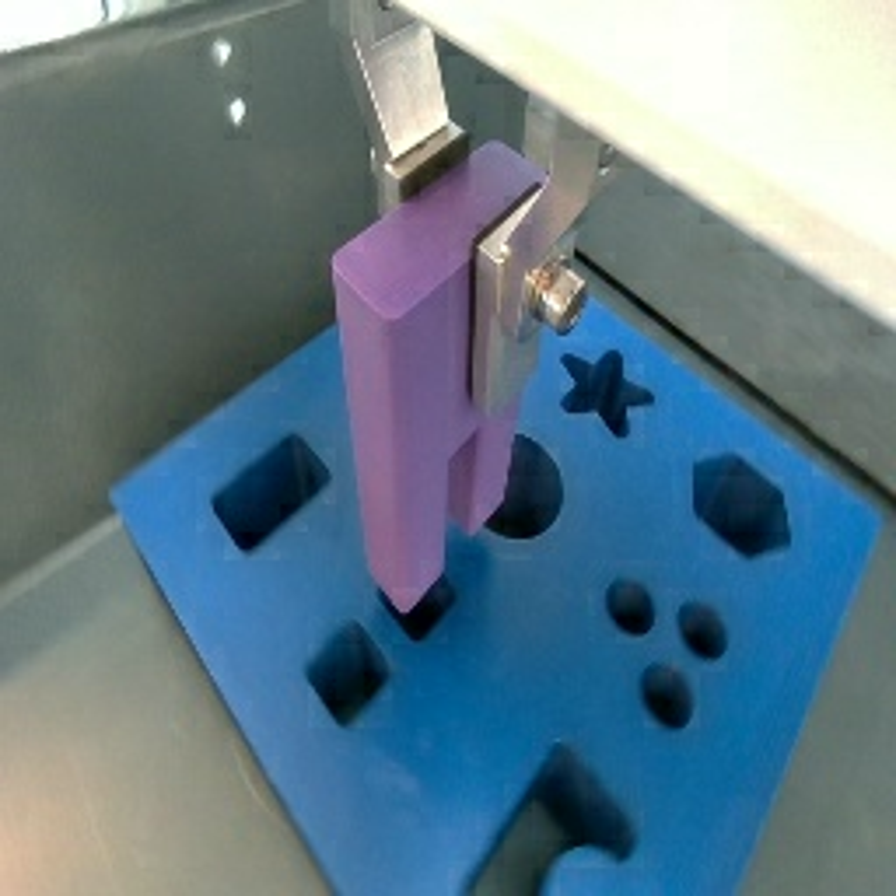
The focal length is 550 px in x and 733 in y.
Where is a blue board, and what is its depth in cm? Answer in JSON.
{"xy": [631, 677], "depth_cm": 18.9}
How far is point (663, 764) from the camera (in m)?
0.17
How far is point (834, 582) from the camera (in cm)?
21.3
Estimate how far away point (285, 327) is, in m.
0.30
